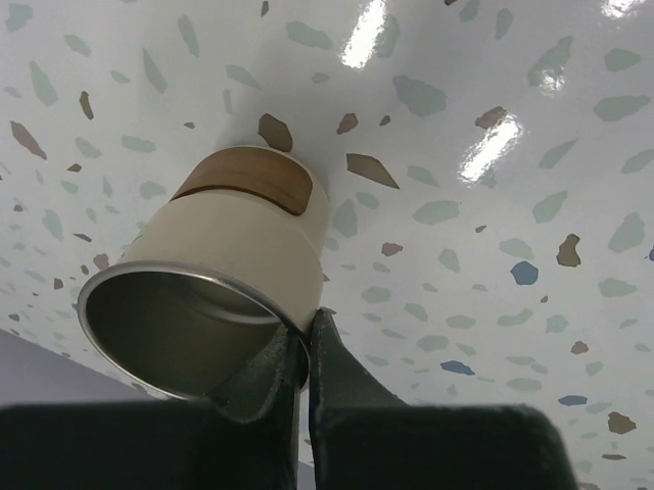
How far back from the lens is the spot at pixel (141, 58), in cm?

about 16.6 cm

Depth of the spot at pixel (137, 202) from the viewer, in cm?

about 22.3 cm

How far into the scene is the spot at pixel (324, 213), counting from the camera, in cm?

about 17.3 cm

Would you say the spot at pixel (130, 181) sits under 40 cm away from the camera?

yes

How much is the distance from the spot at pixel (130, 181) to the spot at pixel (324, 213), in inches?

about 4.6 in

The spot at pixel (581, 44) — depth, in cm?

about 12.7 cm

